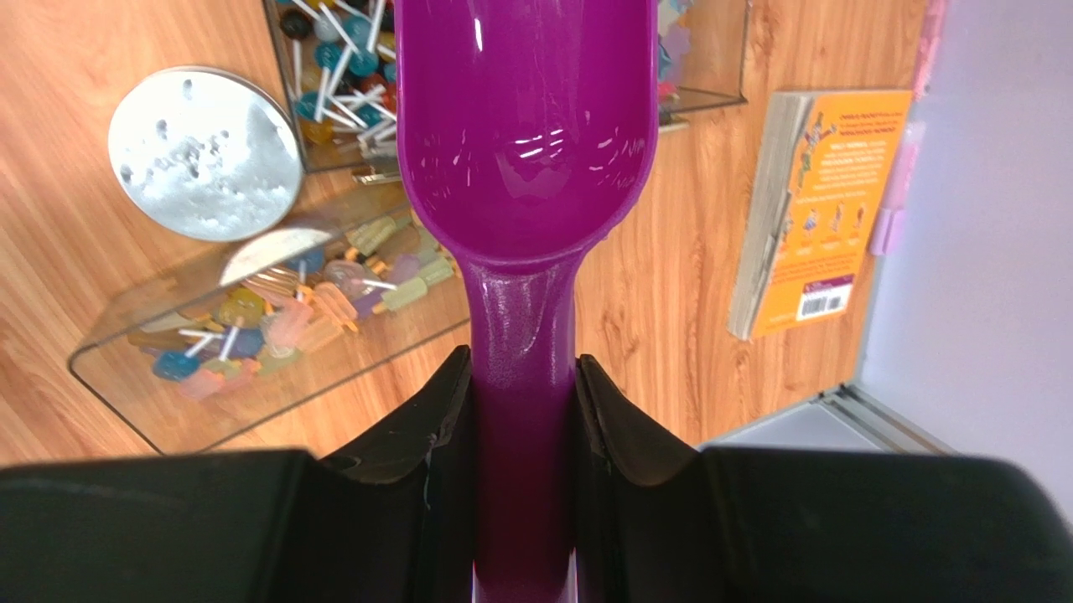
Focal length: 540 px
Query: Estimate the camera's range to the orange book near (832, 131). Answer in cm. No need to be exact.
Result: 40
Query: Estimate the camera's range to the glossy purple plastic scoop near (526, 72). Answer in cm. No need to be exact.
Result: 12
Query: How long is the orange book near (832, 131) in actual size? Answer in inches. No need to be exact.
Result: 8
